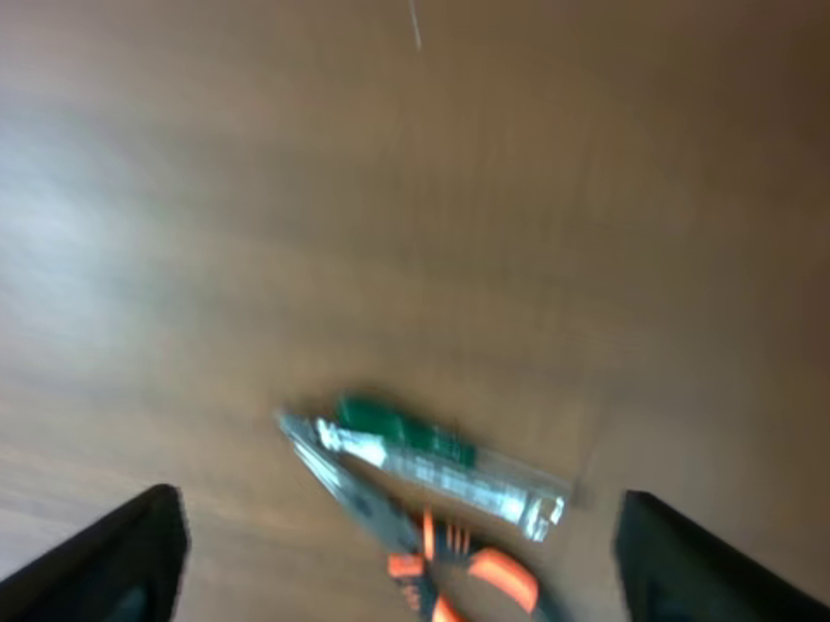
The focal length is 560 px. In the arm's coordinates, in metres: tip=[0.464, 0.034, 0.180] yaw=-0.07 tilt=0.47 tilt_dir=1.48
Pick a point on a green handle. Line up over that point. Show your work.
Green handle: at (367, 415)
Where the gripper would land: (396, 393)
Gap right in the image ≈ -0.014 m
Gap up in the image ≈ -0.011 m
Image right, in the arm's axes = (cos(yaw), sin(yaw)) = (cos(-0.07), sin(-0.07)) = (0.998, -0.070)
Image up, in the arm's axes = (-sin(yaw), cos(yaw)) = (0.070, 0.998)
Move = gap right · image right + gap up · image up = -0.014 · (0.998, -0.070) + (-0.011) · (0.070, 0.998) = (-0.015, -0.010) m
New position = tip + move = (0.464, 0.034) + (-0.015, -0.010) = (0.449, 0.024) m
Distance to move = √((-0.015)² + (-0.010)²) = 0.018 m
Already lined up (within 0.02 m)? 0.018 < 0.02, so yes
